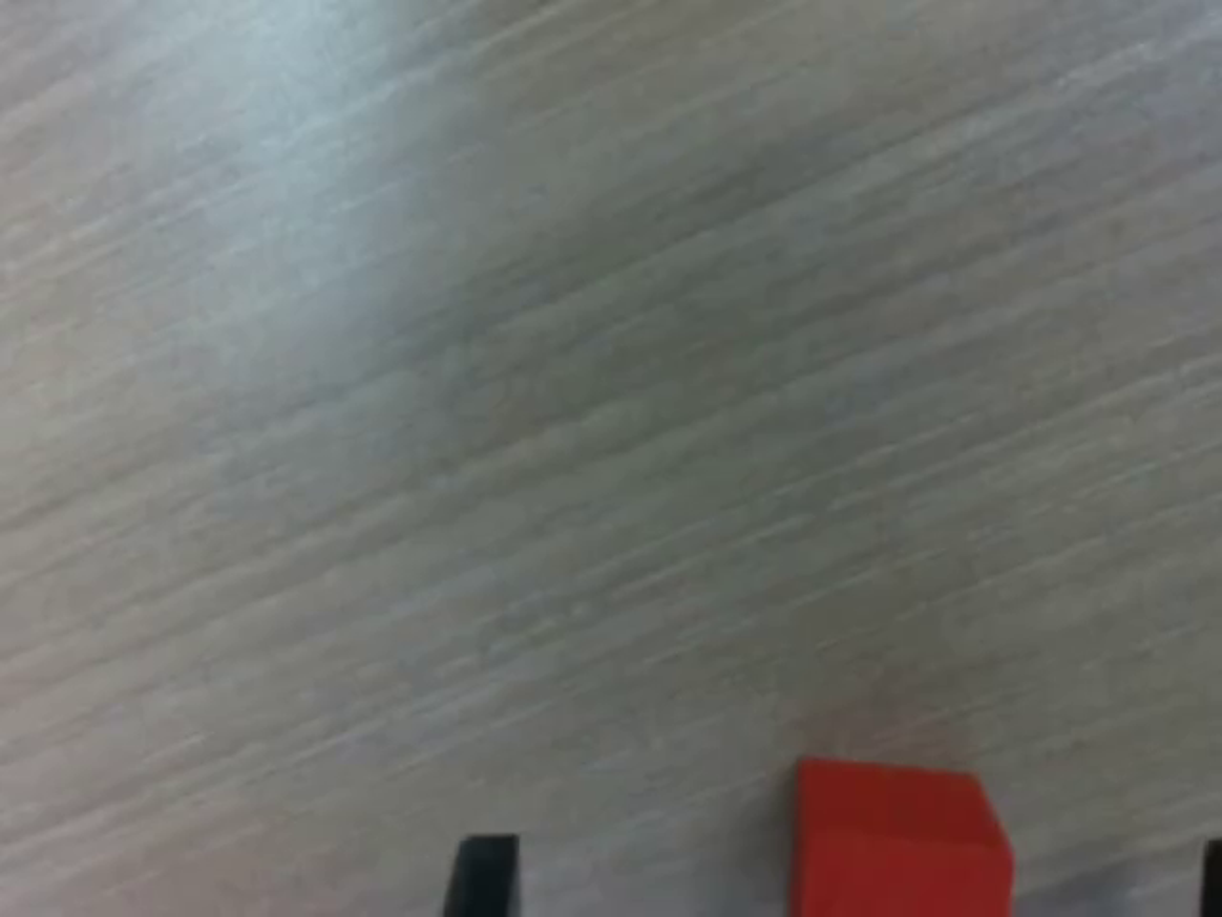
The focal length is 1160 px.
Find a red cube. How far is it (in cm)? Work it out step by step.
Location: (898, 841)
Edge pixels: (797, 837), (1005, 837)
Size in pixels = 1005 - 797 = 208 px
Physical size: about 2.6 cm
Distance = focal length * physical size / size in pixels = 1160 * 2.6 / 208 = 14.5 cm
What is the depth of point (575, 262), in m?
0.166
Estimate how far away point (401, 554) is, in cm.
17.5
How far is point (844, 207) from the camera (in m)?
0.161
